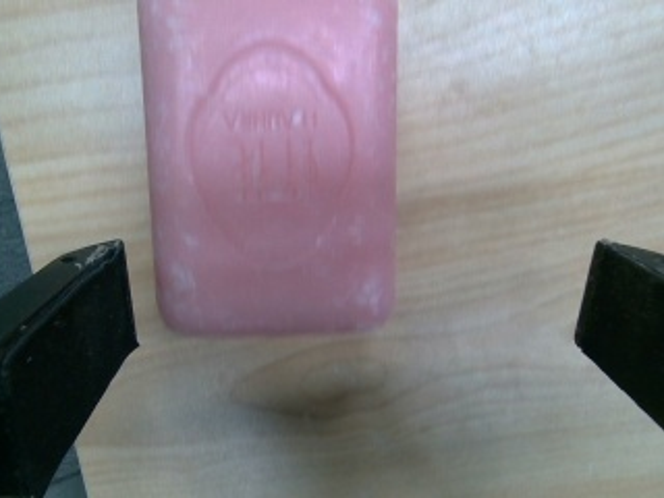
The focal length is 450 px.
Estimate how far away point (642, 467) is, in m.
0.135
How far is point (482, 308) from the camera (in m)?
0.126
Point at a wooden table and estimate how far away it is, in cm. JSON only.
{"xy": [534, 135], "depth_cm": 12.0}
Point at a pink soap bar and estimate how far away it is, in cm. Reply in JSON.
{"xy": [270, 169], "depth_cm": 9.2}
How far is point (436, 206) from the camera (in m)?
0.122
